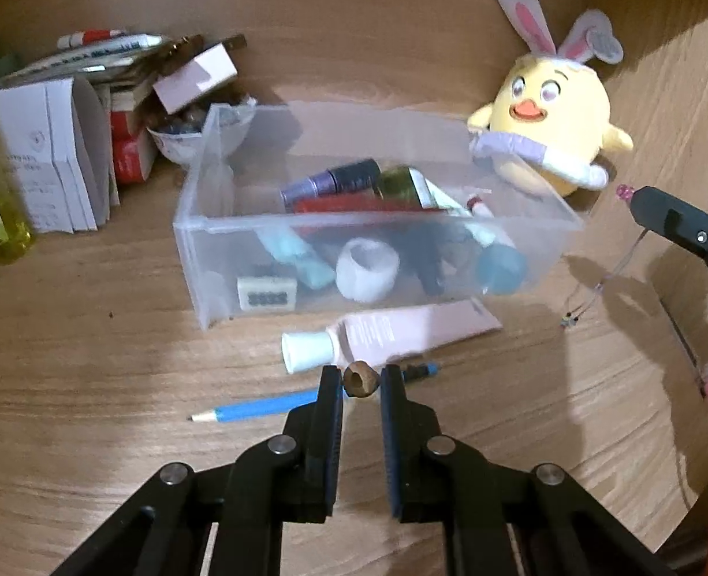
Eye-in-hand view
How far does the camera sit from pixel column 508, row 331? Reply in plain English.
Along the camera's viewing axis, pixel column 508, row 331 is 23.5 centimetres out.

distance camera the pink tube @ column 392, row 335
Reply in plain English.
The camera is separated from the pink tube @ column 392, row 335 by 20.5 centimetres.

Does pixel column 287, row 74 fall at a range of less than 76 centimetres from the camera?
Yes

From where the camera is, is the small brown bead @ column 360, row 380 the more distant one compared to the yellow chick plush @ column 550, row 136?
No

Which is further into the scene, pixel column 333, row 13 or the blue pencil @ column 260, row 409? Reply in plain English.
Between pixel column 333, row 13 and the blue pencil @ column 260, row 409, the more distant from the lens is pixel column 333, row 13.

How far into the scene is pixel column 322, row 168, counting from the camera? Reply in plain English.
Pixel column 322, row 168 appears at a camera distance of 31.1 centimetres.

